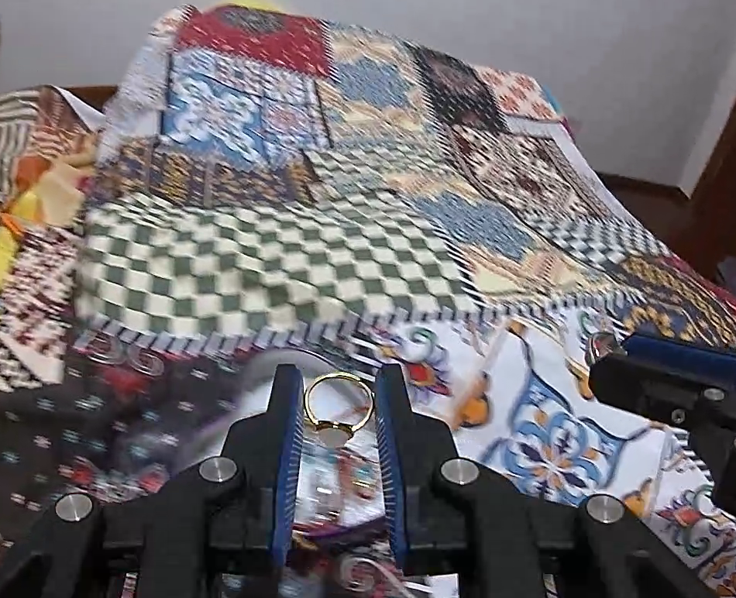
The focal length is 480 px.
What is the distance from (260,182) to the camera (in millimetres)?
486

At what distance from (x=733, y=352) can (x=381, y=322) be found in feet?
0.614

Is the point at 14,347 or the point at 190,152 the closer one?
the point at 14,347

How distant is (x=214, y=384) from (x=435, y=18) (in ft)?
4.834

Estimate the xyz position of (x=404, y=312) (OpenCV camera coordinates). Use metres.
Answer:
(0.022, 0.008, 0.282)

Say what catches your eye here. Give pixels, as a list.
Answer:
- gold ring (338, 404)

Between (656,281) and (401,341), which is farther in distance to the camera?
(656,281)

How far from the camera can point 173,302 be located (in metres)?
0.271

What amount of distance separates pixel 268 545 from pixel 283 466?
0.017 meters

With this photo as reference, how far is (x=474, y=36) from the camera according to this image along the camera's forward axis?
1.402m

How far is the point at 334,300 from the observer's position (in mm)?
280

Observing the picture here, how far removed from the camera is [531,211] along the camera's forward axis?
56.2cm

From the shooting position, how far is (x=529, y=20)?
1372 mm

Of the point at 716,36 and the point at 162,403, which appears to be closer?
the point at 162,403

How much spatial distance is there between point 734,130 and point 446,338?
7.219 feet

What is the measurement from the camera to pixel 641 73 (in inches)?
61.95

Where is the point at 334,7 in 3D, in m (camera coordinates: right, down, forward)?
(-0.094, -0.889, 1.262)

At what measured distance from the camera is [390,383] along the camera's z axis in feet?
0.369
